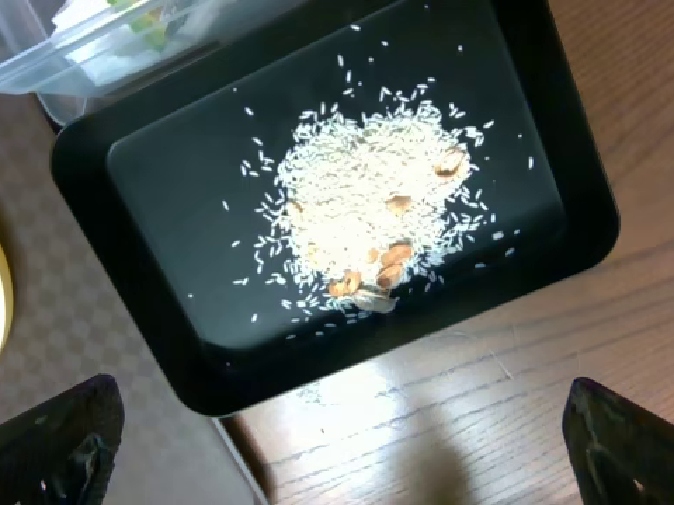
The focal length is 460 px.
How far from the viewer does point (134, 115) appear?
0.256 meters

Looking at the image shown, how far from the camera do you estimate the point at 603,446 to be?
75 mm

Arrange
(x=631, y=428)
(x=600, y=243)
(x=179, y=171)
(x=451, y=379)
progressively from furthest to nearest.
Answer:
1. (x=451, y=379)
2. (x=179, y=171)
3. (x=600, y=243)
4. (x=631, y=428)

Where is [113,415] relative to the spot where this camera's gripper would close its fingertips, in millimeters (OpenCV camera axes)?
(-49, 1, 4)

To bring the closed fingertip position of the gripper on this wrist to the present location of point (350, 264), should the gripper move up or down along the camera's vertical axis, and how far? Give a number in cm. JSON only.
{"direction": "up", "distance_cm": 2.7}

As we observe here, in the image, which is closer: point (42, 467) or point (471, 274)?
point (42, 467)

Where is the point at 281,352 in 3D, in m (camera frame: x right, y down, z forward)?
(-0.037, 0.067, 0.303)

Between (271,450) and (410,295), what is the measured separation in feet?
0.495

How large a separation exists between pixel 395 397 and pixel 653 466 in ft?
0.852

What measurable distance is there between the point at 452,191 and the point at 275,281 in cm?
12.4

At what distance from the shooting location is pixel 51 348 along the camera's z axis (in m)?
0.308

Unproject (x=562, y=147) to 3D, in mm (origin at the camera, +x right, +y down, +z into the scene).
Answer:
(128, -60, 258)

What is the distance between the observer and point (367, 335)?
0.289m

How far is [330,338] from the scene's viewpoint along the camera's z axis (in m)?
0.298

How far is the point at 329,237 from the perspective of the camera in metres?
0.283

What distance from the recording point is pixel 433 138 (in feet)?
0.886

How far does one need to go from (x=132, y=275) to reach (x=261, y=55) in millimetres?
150

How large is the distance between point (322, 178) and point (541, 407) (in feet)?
0.706

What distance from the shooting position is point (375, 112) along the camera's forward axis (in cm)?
26.9

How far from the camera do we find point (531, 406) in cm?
31.1

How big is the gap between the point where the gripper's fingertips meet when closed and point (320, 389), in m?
0.226

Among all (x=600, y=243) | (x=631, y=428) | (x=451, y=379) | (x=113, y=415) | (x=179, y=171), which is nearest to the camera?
(x=631, y=428)

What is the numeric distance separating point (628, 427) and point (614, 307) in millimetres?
263

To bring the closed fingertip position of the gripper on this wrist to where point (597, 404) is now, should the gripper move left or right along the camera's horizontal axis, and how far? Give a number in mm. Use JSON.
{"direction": "right", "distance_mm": 45}

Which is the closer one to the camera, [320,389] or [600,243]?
[600,243]

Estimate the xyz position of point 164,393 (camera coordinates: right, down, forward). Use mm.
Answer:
(-119, 97, 314)

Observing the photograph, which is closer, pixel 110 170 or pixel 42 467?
pixel 42 467
